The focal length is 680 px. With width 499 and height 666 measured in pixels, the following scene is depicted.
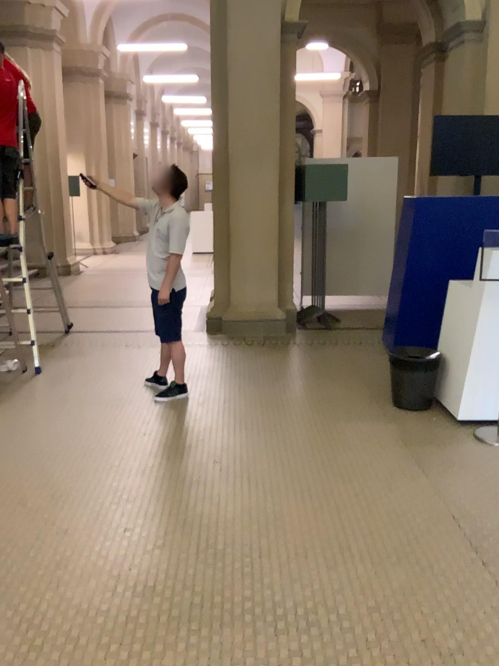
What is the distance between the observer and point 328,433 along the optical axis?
4.37 m

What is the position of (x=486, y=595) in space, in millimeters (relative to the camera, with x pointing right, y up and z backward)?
(922, -1017, -2628)

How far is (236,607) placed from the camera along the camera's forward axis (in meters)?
2.55

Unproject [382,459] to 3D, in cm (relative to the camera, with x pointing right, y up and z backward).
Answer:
(78, -74, -396)

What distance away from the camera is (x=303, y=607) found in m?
2.55

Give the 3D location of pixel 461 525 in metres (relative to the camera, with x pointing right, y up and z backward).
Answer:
(0.99, -0.90, -3.17)

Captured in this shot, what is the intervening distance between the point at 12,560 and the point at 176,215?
106 inches

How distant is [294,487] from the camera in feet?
11.8

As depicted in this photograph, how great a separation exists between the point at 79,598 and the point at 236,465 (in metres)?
1.44

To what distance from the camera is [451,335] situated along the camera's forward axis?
15.8 ft

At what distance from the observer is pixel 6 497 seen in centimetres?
346

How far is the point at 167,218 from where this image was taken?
481 cm

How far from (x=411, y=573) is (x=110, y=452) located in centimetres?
199

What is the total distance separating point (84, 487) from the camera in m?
3.58

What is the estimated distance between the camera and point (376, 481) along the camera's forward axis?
3.65m
